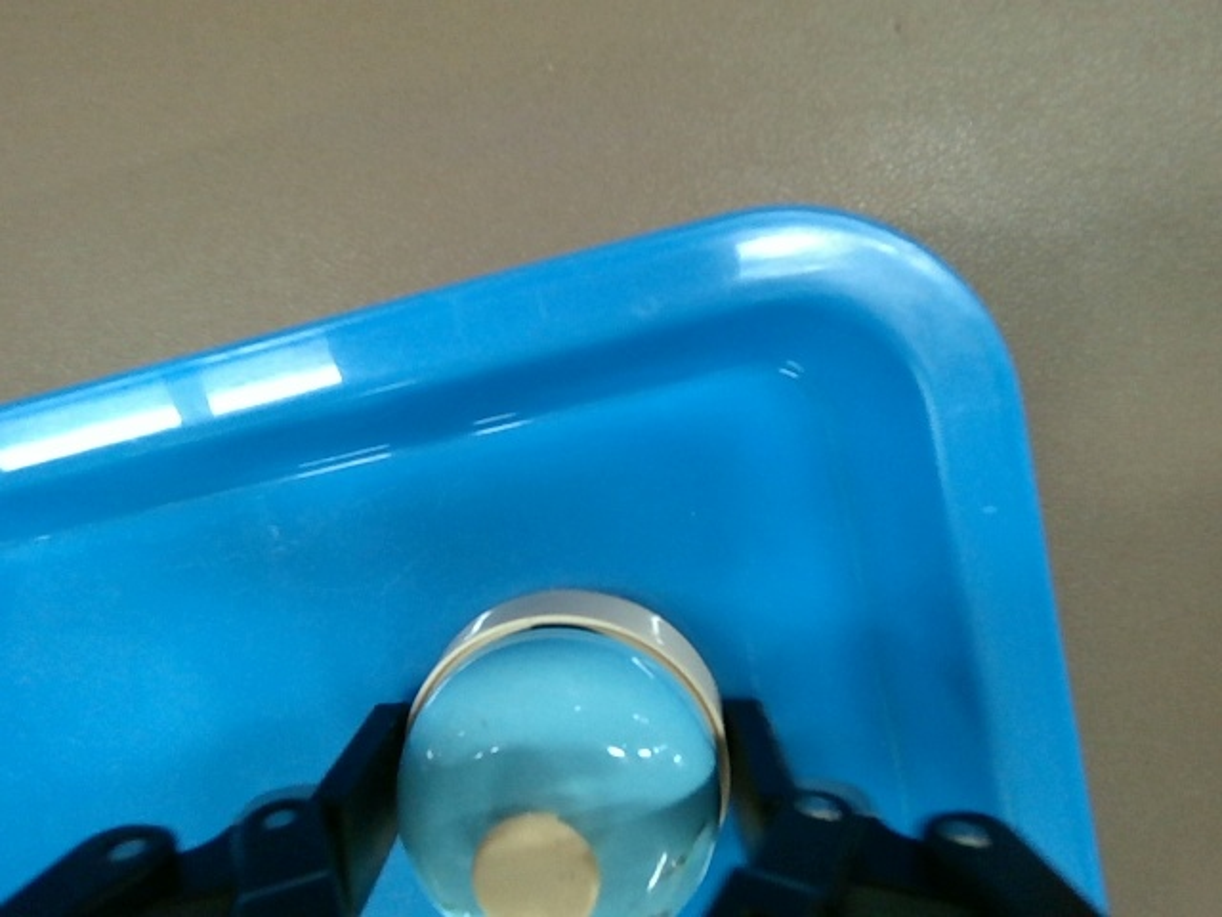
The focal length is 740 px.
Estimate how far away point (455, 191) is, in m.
0.14
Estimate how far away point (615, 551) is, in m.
0.15
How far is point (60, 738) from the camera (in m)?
0.16
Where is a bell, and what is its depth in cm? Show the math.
Pixel: (566, 755)
Edge pixels: (403, 753), (728, 753)
Span in the image = 728 - 403 = 325 px
Physical span ≈ 5.8 cm
Distance from the camera = focal length × physical span / span in the image = 740 × 5.8 / 325 = 13.2 cm
